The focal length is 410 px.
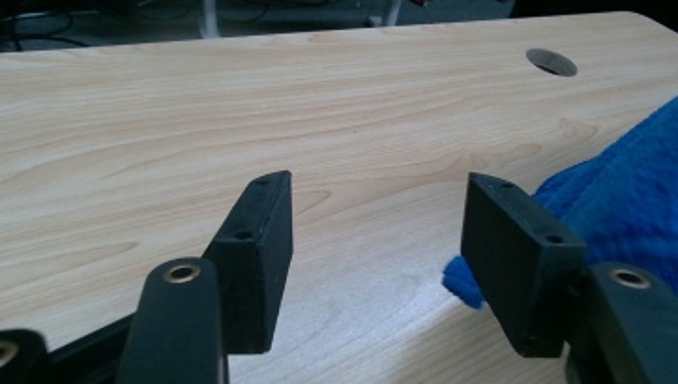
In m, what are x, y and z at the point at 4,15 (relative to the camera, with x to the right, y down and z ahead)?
(-1.126, -0.593, 1.345)

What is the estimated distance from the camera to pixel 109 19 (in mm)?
1486

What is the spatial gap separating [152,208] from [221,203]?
1.32 inches

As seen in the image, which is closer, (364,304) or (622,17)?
(364,304)

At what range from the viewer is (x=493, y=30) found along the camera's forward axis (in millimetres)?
410

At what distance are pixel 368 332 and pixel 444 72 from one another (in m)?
0.241

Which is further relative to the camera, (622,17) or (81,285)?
(622,17)

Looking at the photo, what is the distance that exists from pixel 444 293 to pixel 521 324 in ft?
0.394

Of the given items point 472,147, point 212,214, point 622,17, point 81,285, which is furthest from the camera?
point 622,17

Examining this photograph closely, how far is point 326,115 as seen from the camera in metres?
0.274

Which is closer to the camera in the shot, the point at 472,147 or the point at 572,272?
the point at 572,272

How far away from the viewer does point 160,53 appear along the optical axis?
292 millimetres

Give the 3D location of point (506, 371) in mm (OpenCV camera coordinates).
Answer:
(71, 77, 174)

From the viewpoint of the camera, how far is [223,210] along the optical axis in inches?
8.18

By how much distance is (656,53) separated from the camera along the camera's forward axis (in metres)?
0.442

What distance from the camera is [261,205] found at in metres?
0.087

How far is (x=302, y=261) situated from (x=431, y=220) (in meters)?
0.077

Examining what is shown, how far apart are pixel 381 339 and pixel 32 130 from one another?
218mm

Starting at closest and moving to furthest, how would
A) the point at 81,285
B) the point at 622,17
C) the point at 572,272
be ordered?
1. the point at 572,272
2. the point at 81,285
3. the point at 622,17

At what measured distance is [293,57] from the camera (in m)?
0.317

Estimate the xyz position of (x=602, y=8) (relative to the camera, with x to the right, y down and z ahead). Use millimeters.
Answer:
(788, -550, 1195)

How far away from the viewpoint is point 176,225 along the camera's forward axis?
0.649 feet

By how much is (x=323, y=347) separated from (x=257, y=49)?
237 millimetres
